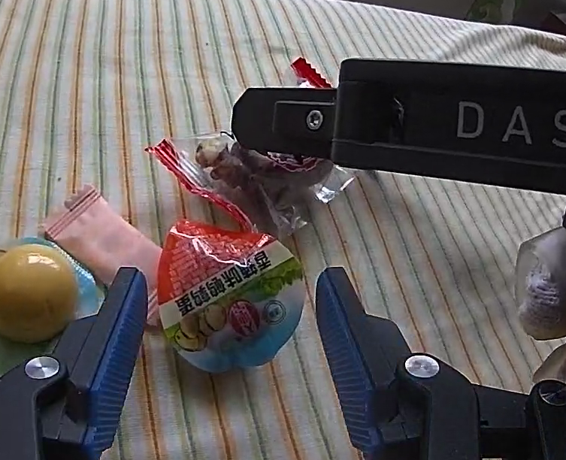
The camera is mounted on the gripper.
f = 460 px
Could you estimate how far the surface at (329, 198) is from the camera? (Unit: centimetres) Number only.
18.1
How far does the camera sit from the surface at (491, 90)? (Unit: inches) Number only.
2.7
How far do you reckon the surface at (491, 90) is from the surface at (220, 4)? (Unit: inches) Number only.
8.2
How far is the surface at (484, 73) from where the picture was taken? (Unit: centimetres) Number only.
7.0
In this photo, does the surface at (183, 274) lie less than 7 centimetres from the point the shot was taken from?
no
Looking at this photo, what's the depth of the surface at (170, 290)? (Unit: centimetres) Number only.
12.7
